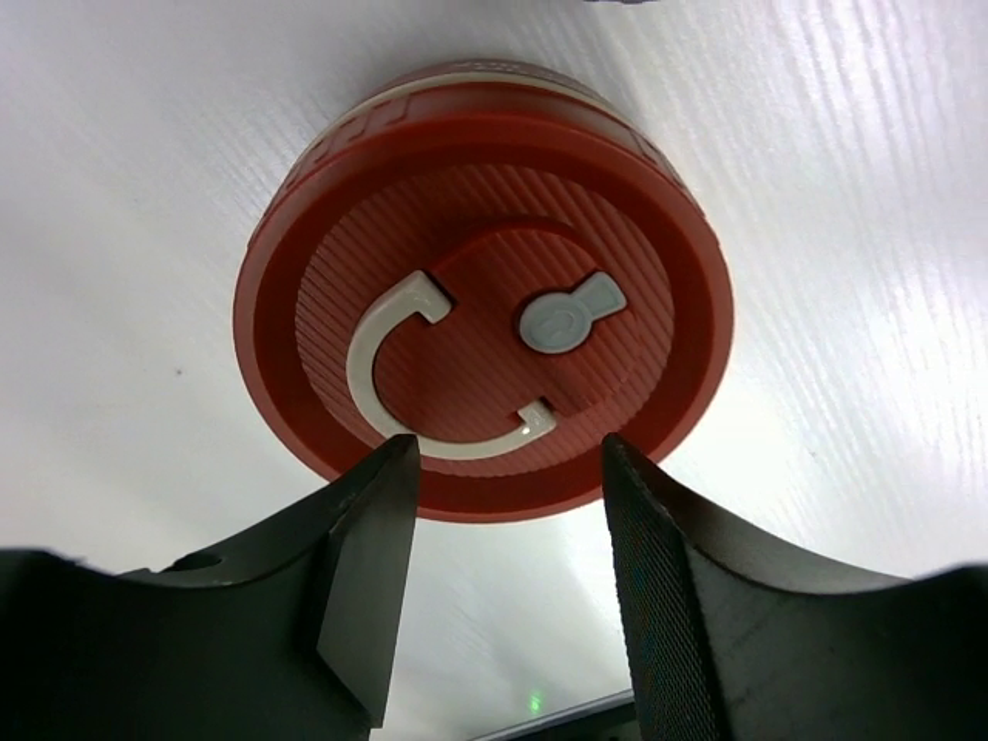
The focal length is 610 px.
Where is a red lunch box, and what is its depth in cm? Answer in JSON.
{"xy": [463, 232], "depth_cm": 12.8}
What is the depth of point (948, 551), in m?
0.284
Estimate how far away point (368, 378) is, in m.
0.145
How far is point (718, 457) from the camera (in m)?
0.248
